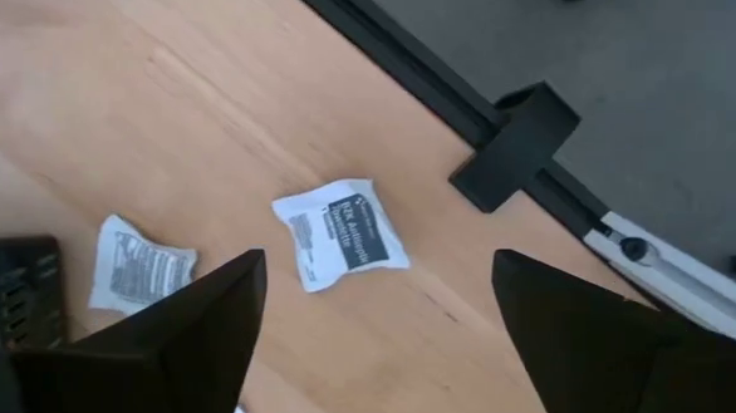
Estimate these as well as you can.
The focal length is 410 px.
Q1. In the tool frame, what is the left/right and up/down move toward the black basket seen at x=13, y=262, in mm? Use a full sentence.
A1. The sideways and vertical offset from the gripper's axis to the black basket seen at x=13, y=262 is 146 mm left and 25 mm down.

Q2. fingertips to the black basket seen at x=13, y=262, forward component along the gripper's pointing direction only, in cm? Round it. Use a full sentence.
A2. For the fingertips to be even with the black basket seen at x=13, y=262, the arm must advance 5 cm.

